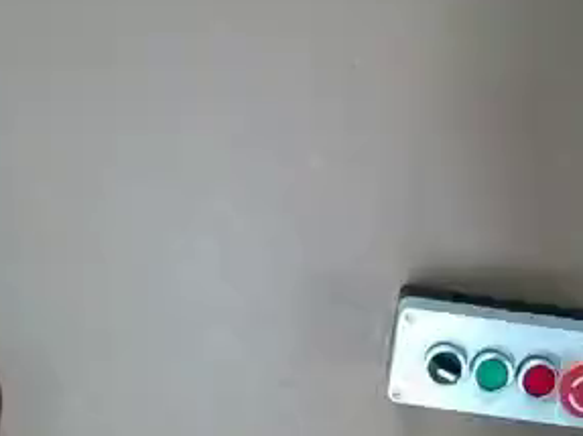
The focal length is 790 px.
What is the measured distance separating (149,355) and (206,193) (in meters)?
0.140

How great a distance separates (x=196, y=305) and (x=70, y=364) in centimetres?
11.5

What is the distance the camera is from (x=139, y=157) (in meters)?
0.616

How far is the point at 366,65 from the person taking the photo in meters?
0.585

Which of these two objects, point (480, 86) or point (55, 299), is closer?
point (480, 86)

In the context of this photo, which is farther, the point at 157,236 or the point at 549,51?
the point at 157,236

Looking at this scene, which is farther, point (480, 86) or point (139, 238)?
point (139, 238)

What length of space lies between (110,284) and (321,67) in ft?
0.776

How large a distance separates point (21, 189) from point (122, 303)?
0.116 meters

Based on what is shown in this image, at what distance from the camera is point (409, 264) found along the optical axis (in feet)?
1.990

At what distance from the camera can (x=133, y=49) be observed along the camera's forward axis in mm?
603

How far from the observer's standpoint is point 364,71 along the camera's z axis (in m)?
0.586

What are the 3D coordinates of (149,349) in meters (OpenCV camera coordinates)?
(-0.112, 0.106, 0.641)

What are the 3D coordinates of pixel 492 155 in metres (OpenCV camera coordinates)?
(0.152, -0.048, 0.585)

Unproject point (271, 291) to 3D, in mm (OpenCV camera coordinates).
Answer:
(-15, 57, 622)

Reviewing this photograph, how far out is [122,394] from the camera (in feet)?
2.133

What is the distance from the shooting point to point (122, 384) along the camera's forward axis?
25.54 inches

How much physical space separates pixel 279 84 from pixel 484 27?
15.7 centimetres

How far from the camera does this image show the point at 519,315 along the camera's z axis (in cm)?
55.5

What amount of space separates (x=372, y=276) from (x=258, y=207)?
0.103 m

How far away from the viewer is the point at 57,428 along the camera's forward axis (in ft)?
2.169
